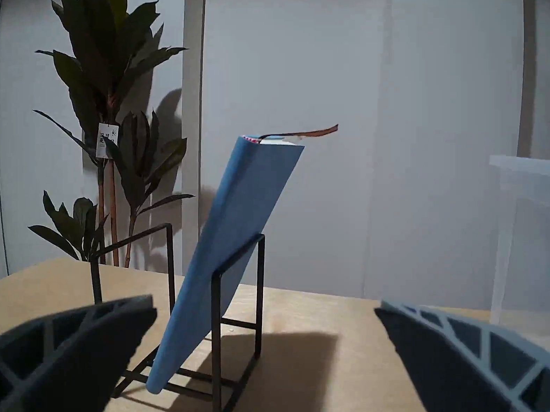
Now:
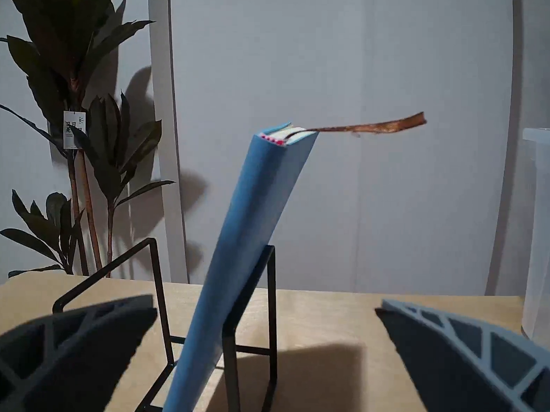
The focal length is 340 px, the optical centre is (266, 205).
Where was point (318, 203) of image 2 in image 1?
[329, 227]
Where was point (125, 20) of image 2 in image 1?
[161, 45]
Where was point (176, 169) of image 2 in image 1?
[196, 184]
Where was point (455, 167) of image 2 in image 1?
[462, 200]
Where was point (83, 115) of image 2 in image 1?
[116, 128]
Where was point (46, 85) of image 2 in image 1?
[85, 98]
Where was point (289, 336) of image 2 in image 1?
[277, 323]
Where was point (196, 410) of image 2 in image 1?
[187, 365]
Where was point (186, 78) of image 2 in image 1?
[213, 101]
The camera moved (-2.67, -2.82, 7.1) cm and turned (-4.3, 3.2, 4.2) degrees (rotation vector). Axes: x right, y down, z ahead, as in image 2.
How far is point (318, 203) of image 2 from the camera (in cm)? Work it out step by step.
Match in image 1: (329, 227)
Lens distortion: small
With the camera's turn undone = (329, 227) rotated by (4.3, -3.2, -4.2) degrees = (310, 197)
Disparity in x = 310 − 318 = -8 px, too small to triangulate
Estimated depth ≈ 145.6 cm
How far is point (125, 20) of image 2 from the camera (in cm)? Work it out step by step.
Match in image 1: (161, 45)
Lens distortion: too large to triangulate
Estimated depth ≈ 118.2 cm
